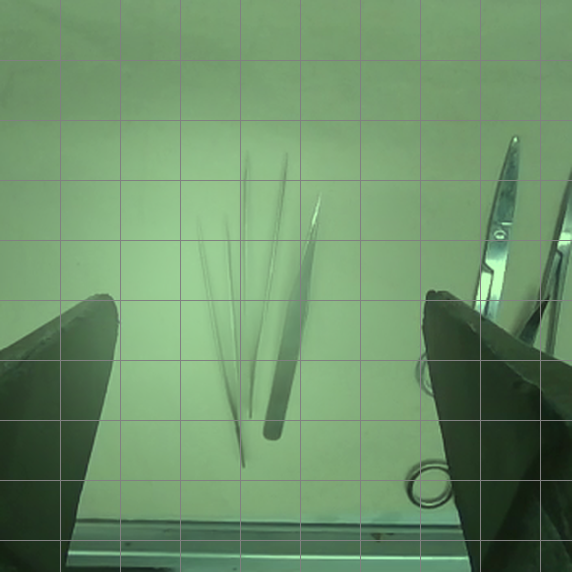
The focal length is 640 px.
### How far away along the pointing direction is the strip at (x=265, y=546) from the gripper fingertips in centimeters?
0.6

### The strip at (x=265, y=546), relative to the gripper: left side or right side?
left

